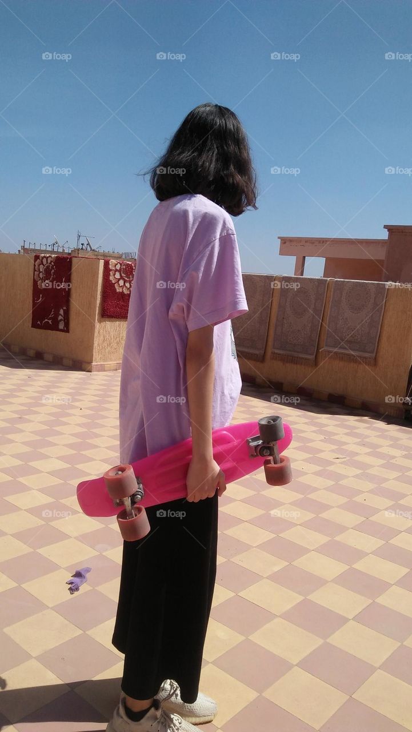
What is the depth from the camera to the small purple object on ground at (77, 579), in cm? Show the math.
Edge pixels: (90, 568), (69, 592)
Physical size across the view ≈ 11.9 cm
Size in pixels = √((90 − 69)² + (592 − 568)²) = 32 px
Focal length ≈ 560 px
Distance from the camera = focal length × physical size / size in pixels = 560 × 11.9 / 32 = 208.2 cm
